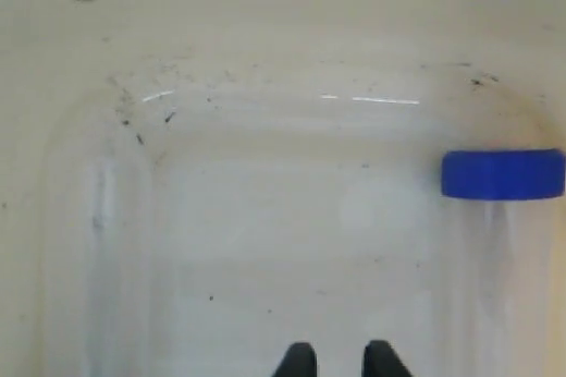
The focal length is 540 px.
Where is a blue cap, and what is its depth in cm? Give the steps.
Pixel: (472, 174)
Edge pixels: (442, 174), (565, 174)
Size in pixels = 565 - 442 = 123 px
True size ≈ 3.4 cm
Depth = focal length × true size / size in pixels = 540 × 3.4 / 123 = 14.9 cm
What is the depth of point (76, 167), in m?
0.165
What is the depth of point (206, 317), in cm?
17.7
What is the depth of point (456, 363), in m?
0.183
